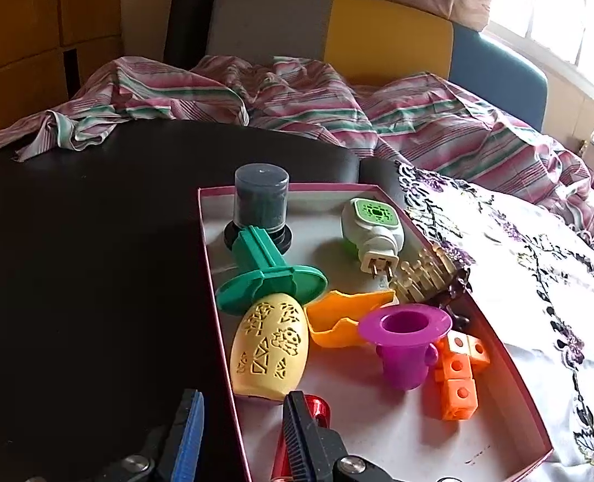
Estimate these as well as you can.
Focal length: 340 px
**Quick one: depth of the spot at <246, 386>, in m?**
I'd say 0.163m.

**Quick one: depth of the spot at <253, 230>, in m?**
I'd say 0.249m.

**Quick one: depth of the spot at <100, 156>, in m?**
I'd say 0.433m.

**Quick one: depth of the spot at <159, 312>, in m?**
I'd say 0.226m.

**Quick one: depth of the spot at <22, 121>, in m?**
I'd say 0.574m.

**Quick one: depth of the spot at <257, 180>, in m?**
I'd say 0.254m.

**From the camera, how far is the spot at <357, 139>, in m?**
Its depth is about 0.672m.

